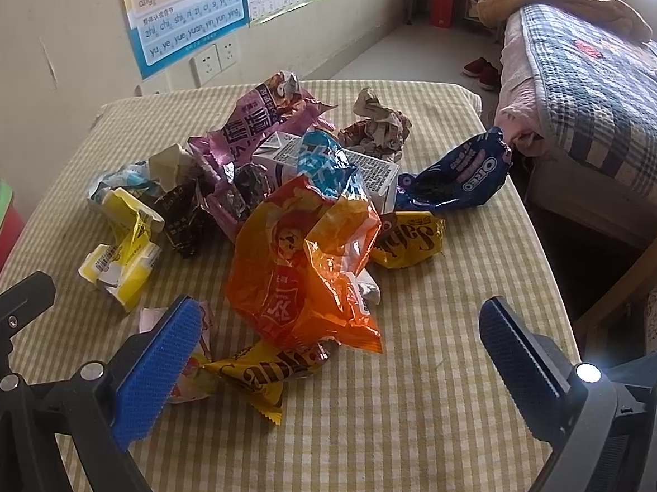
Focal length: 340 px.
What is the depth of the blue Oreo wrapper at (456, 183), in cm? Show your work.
Actual span ≈ 5.1 cm
Edges: (442, 157), (469, 208)
Apparent span = √((469 − 442)² + (208 − 157)²) = 58 px
Distance = focal length × actual span / apparent span = 340 × 5.1 / 58 = 29.9 cm
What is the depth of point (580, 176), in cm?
37.5
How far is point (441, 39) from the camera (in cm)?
189.6
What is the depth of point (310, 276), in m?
0.164
